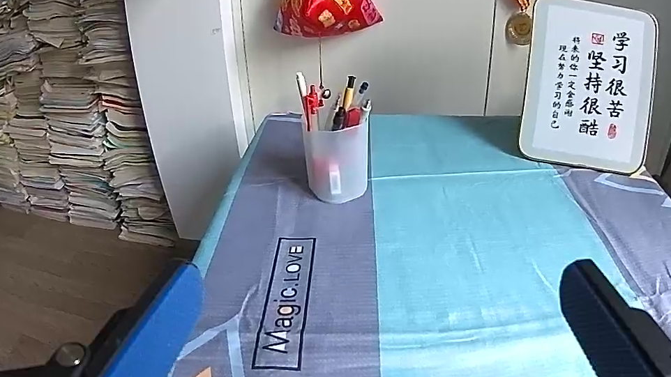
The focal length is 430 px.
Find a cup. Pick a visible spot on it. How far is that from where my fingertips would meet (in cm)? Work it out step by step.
Where the fingertips would meet: pixel (387, 252), depth ≈ 13.1 cm
Cup: pixel (336, 159), depth ≈ 46.8 cm
Forward = object depth - fingertip depth = 46.8 - 13.1 = 33.7 cm
Right of the fingertips ≈ -5.6 cm
Down from the fingertips ≈ -1.5 cm
Straight-line distance = √(forward² + right² + down²) = √(33.7² + (-5.6)² + (-1.5)²) = 34.2 cm
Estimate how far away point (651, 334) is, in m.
0.070
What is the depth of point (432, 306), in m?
0.358
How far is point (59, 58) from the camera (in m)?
0.901
